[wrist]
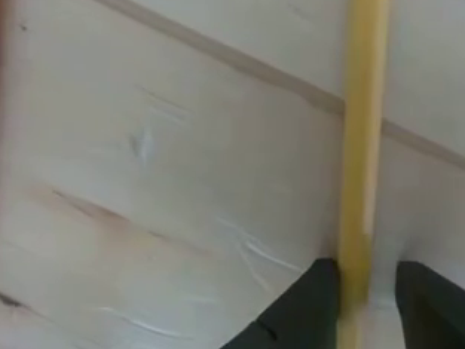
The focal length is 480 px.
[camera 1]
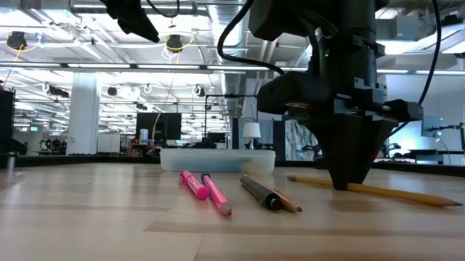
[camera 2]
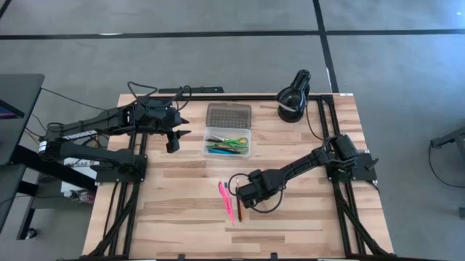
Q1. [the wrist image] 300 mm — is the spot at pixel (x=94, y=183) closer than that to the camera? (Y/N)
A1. Y

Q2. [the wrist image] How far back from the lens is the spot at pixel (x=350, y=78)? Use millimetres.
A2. 88 mm

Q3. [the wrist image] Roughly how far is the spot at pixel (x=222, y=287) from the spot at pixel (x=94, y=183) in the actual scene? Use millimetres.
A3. 34 mm

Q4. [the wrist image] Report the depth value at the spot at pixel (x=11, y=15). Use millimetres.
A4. 94 mm

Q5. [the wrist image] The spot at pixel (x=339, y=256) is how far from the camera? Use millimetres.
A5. 98 mm

